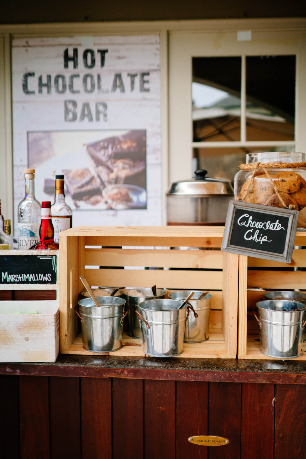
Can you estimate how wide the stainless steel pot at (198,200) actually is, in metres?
0.237 metres
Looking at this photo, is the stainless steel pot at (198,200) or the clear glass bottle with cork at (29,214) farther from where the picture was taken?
The stainless steel pot
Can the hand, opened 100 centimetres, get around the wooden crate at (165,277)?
Yep
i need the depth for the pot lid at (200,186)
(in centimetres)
193.1 centimetres
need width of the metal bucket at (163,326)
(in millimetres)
108 millimetres
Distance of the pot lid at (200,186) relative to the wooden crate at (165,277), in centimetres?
45.3 centimetres
